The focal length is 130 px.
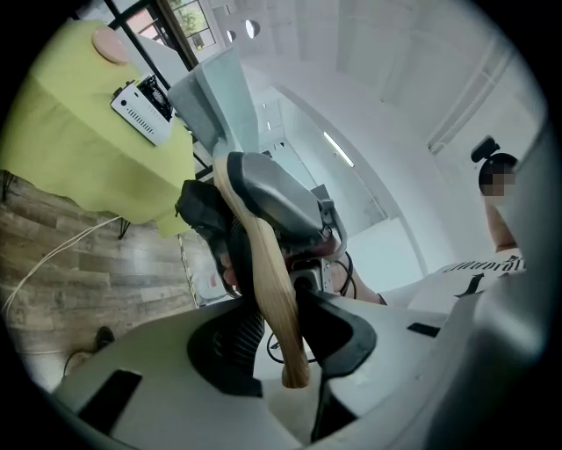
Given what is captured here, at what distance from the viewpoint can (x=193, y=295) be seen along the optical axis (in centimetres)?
117.8

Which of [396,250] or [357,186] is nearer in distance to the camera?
[396,250]

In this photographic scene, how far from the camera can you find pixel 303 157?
3.826 m

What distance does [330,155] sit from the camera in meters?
3.502

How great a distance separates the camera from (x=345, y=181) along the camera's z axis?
3402 millimetres

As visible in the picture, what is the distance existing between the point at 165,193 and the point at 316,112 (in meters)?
2.189

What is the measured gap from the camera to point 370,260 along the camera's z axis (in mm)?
1118

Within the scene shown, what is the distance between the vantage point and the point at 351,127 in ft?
4.640

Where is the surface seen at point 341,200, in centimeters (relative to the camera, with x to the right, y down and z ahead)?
(161.1, -65.9, 336.9)

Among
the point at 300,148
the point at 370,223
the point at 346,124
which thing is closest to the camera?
the point at 346,124

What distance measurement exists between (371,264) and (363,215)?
8.359ft

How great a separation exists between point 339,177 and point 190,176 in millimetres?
3685

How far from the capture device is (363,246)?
1151mm

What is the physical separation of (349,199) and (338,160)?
1.161 meters

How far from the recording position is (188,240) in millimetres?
1478

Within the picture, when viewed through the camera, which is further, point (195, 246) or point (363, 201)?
point (363, 201)

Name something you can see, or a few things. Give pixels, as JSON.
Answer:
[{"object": "handle", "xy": [284, 308]}, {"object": "stove", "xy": [145, 109]}]

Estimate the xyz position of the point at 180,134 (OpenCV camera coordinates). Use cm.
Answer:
(-66.1, -59.7, 63.8)
